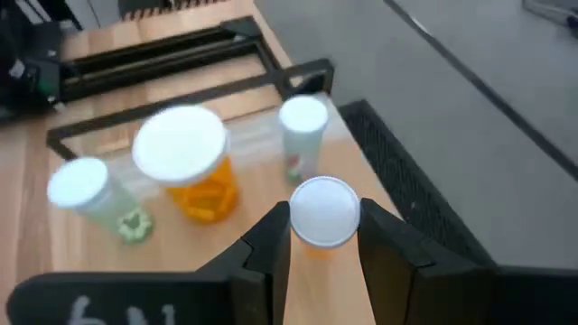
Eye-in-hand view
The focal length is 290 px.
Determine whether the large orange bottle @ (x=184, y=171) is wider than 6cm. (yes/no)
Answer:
No
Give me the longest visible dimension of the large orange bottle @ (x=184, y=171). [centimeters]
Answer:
7.1
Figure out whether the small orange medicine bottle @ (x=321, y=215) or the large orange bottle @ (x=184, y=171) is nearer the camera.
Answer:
small orange medicine bottle
